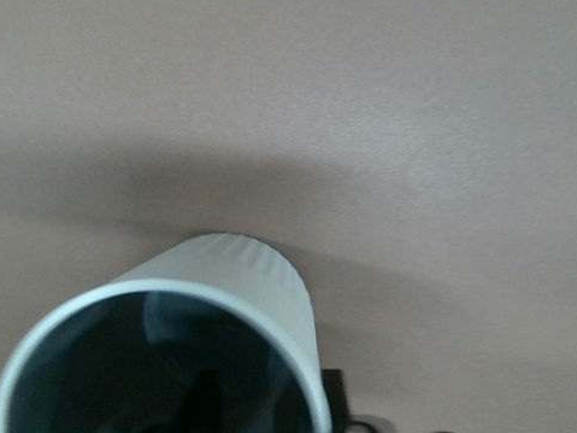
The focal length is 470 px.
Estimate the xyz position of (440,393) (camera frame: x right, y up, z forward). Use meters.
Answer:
(0.069, -0.081, 0.209)

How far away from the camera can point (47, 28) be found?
0.194m

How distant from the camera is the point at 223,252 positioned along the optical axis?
159 mm

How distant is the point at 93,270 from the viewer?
20.5 cm

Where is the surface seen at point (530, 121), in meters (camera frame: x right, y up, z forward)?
(0.102, 0.040, 0.194)

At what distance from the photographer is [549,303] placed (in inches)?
8.01

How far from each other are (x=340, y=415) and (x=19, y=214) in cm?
16.1

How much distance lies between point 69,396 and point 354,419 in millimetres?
87

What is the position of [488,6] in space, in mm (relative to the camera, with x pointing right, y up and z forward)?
(82, 86, 189)

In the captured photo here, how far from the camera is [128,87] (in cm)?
19.6

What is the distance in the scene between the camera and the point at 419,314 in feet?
0.672

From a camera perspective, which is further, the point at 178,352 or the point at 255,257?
the point at 178,352

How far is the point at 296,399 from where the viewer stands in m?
0.170

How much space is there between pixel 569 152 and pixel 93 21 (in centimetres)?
20.7

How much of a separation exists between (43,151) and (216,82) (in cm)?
7.9

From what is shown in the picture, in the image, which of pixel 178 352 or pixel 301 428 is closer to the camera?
pixel 301 428

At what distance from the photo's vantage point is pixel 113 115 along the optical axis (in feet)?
0.648

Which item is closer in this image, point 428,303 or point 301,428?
point 301,428

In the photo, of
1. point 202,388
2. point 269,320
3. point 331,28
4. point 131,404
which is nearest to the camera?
point 269,320

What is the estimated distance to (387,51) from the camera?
0.631 feet

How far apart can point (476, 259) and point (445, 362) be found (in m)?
0.049

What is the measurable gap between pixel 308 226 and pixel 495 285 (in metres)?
0.087

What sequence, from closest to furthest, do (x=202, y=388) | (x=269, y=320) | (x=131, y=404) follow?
(x=269, y=320) < (x=202, y=388) < (x=131, y=404)
